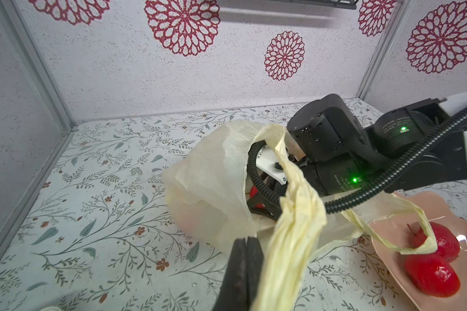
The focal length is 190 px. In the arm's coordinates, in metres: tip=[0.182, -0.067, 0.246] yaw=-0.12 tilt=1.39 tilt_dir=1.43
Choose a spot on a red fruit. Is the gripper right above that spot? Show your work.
Red fruit: pixel (432, 273)
Spot straight below the gripper: below the picture
Offset right in the picture ≈ 0.286 m
Offset up in the picture ≈ 0.061 m
Picture right, in the arm's axes = (cos(yaw), sin(yaw)) = (cos(-0.12), sin(-0.12)) = (0.993, -0.120)
Picture up, in the arm's axes = (-sin(yaw), cos(yaw)) = (0.120, 0.993)
Move = offset right * picture right + offset up * picture up = 0.286 * (0.993, -0.120) + 0.061 * (0.120, 0.993) = (0.291, 0.026) m
Goal = tip + move = (0.182, -0.067) + (0.291, 0.026) = (0.473, -0.041) m
Length of the move = sqrt(0.291^2 + 0.026^2) = 0.292 m
Lined up (within 0.02 m)? 0.292 >= 0.02, so no
